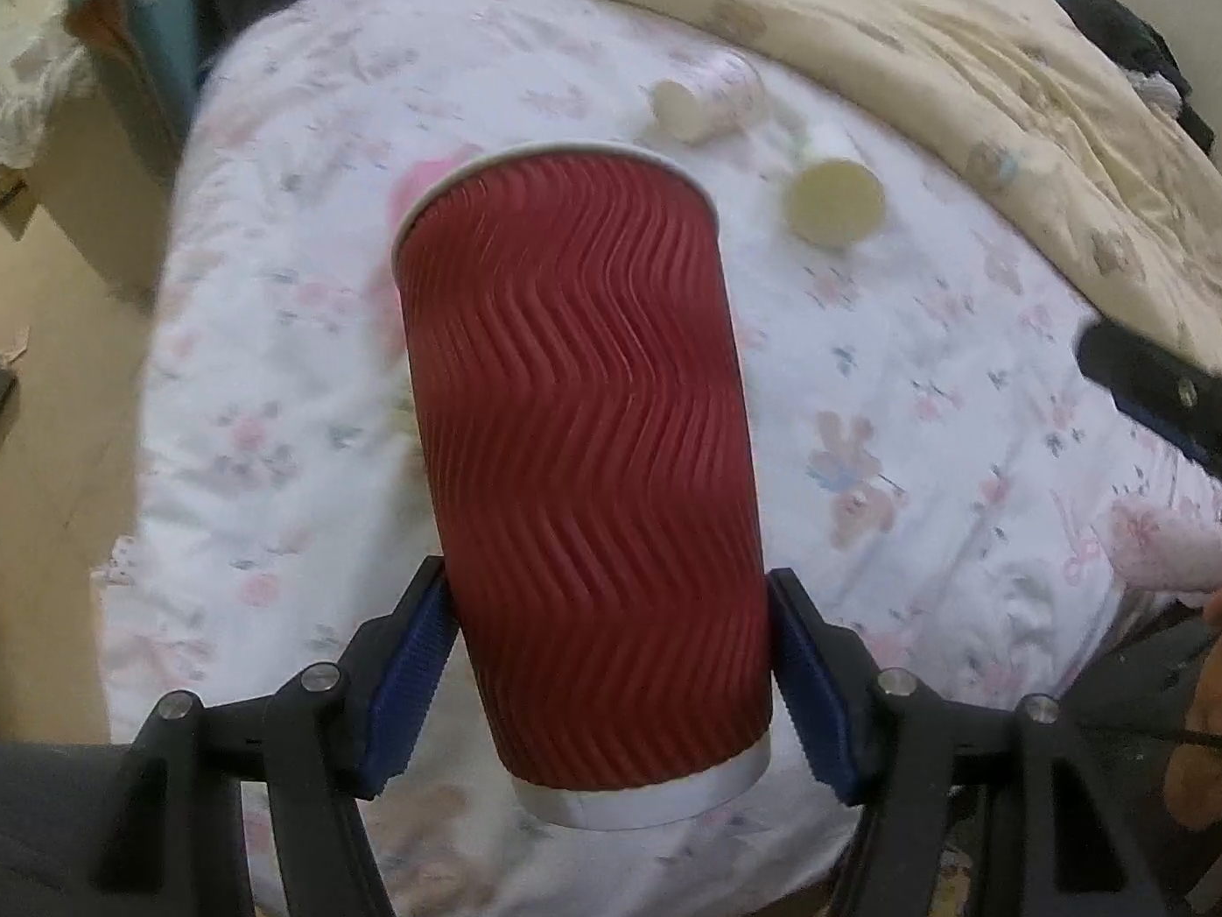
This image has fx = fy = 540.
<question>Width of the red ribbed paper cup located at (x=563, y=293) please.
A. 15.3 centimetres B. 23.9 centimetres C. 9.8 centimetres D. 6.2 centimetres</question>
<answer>D</answer>
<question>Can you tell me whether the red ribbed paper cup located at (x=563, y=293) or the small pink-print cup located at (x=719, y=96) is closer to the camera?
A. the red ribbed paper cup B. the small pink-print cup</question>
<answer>A</answer>
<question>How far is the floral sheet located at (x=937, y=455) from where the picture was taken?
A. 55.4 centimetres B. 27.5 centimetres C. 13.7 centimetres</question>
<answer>B</answer>
